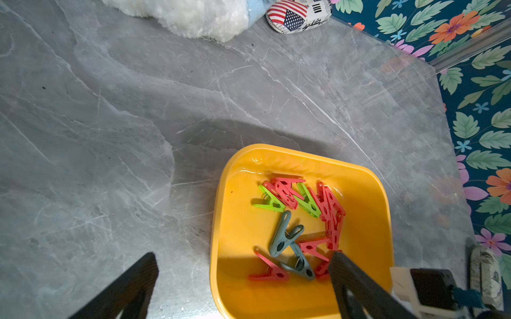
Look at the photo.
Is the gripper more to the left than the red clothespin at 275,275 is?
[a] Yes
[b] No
[a] Yes
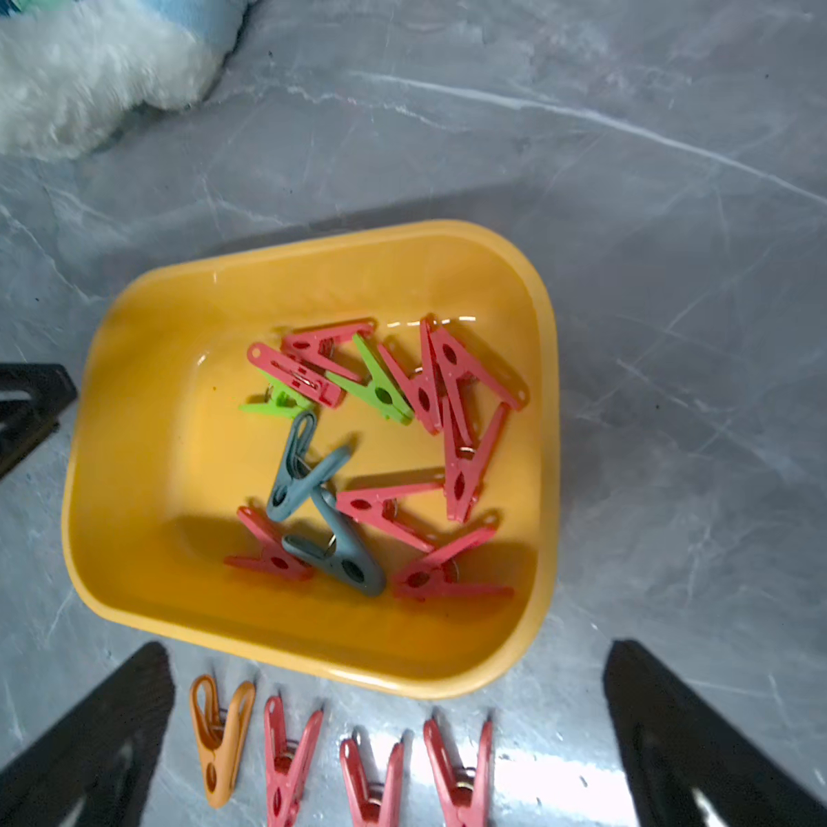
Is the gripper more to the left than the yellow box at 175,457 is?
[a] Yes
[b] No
[b] No
